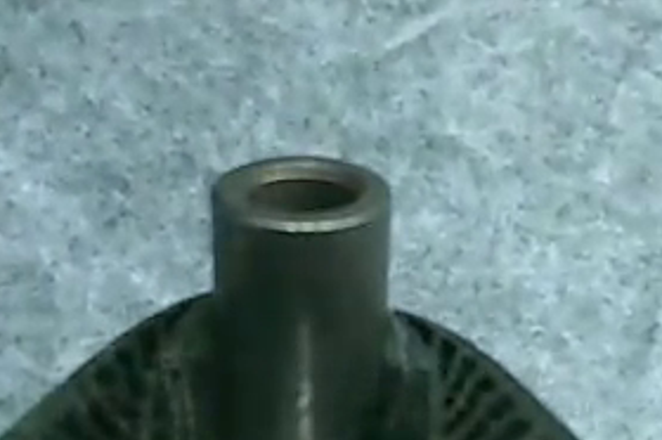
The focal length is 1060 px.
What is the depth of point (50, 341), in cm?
15.0
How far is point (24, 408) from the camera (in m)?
0.149
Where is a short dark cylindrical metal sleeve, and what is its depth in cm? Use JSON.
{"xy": [303, 322], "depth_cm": 10.5}
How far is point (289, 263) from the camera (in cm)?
10.3
